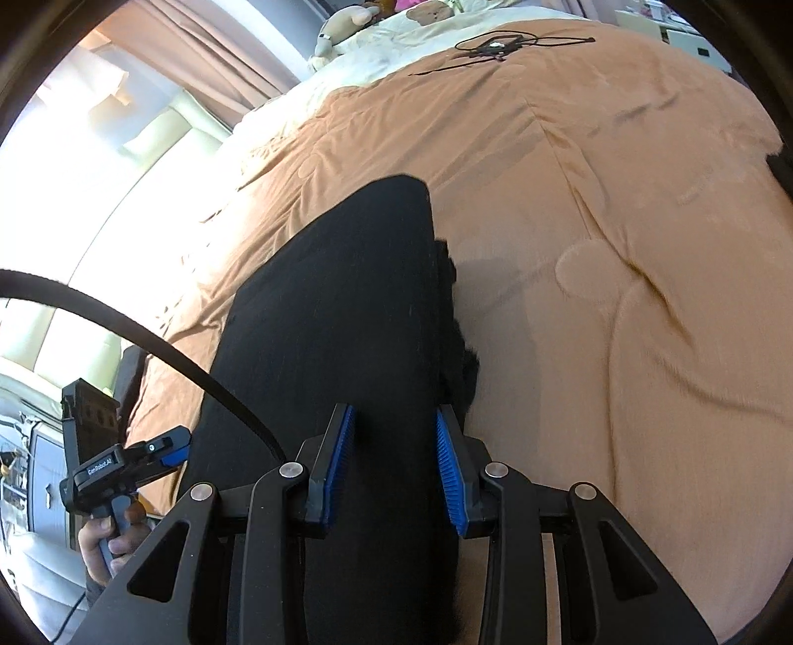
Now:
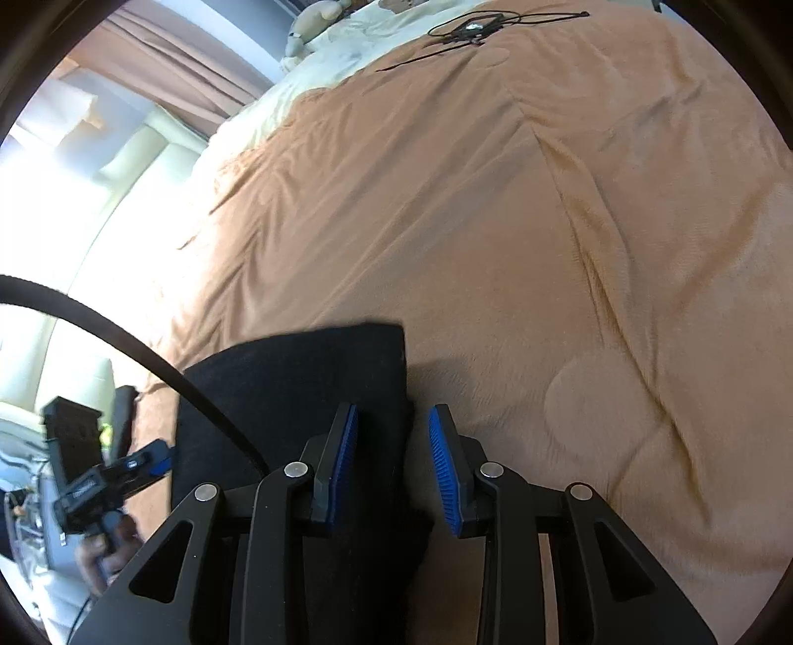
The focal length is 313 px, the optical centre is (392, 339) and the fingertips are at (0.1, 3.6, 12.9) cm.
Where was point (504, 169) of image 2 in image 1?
[519, 148]
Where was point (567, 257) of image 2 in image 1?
[562, 191]
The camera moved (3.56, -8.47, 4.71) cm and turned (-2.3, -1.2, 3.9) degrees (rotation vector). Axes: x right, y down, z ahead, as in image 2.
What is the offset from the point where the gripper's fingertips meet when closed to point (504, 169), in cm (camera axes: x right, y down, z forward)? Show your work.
Match in image 1: (519, 148)
Lens distortion: too large to triangulate
Depth ≈ 18.5 cm
Right of the camera ≈ 7.9 cm
Down from the camera ≈ -11.8 cm
From the fingertips = (right, down, depth) − fingertips = (7.9, -11.8, 18.5) − (0.1, 3.6, 12.9) = (7.8, -15.4, 5.6) cm
Would the fingertips close on that exact spot? no
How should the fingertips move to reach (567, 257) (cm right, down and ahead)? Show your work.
Match in image 1: (562, 191)
Lens distortion: too large to triangulate
Depth ≈ 14.3 cm
Right of the camera ≈ 9.3 cm
Down from the camera ≈ -4.3 cm
From the fingertips = (right, down, depth) − fingertips = (9.3, -4.3, 14.3) − (0.1, 3.6, 12.9) = (9.2, -7.9, 1.4) cm
Would the fingertips close on that exact spot? no
